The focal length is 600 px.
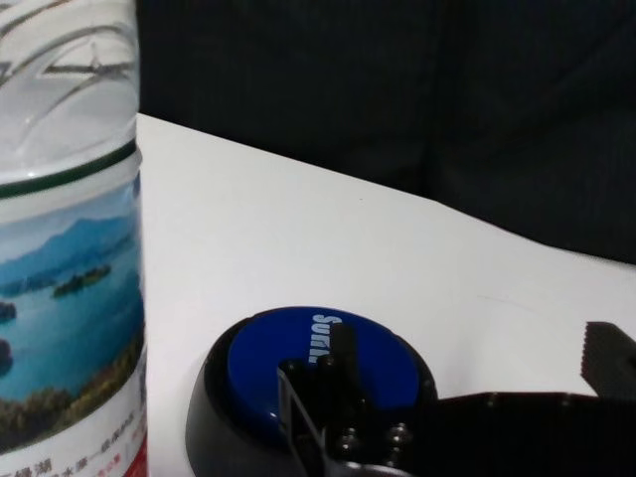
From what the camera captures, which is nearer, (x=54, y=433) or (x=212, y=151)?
(x=54, y=433)

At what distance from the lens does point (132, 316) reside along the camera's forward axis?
113 mm

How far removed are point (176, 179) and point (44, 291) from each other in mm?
331

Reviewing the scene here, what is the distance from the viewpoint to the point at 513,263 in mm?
366

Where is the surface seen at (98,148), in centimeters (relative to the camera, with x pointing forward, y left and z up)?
(9.0, 3.4, 1.5)

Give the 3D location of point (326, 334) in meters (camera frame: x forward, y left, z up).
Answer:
(0.210, 0.000, -0.031)

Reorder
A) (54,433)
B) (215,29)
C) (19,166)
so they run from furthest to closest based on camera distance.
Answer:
(215,29), (54,433), (19,166)

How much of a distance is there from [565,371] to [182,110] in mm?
354

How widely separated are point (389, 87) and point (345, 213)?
97 millimetres

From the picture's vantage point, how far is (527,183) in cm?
38.7

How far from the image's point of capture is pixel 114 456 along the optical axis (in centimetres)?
12.1

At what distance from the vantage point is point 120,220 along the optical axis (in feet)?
0.326

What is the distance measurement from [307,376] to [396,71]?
0.313 meters

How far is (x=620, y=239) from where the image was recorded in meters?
0.374

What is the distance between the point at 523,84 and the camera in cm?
36.6

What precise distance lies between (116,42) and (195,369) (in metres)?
0.177

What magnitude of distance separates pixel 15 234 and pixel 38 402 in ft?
0.104

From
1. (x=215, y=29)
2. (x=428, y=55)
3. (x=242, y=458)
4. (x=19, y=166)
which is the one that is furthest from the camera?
(x=215, y=29)

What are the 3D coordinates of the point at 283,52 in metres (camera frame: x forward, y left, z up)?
(0.430, 0.031, 0.139)

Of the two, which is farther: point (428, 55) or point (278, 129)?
point (278, 129)

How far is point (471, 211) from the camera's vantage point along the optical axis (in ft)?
1.369

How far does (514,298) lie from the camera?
329 mm
